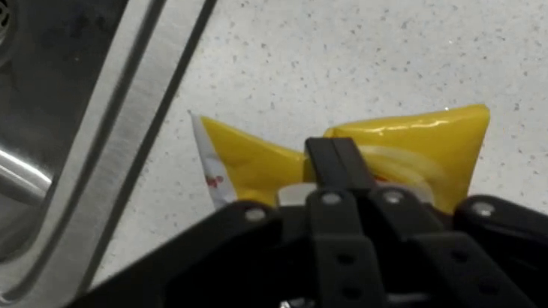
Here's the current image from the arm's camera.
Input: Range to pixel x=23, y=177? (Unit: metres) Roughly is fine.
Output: 0.46 metres
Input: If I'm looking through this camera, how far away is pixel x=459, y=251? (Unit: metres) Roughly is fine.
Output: 0.10 metres
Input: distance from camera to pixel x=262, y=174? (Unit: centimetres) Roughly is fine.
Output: 18 centimetres
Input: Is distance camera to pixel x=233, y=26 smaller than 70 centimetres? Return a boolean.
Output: True
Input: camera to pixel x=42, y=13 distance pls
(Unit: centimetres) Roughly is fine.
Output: 45 centimetres
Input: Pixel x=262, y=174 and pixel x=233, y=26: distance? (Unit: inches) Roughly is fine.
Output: 7 inches
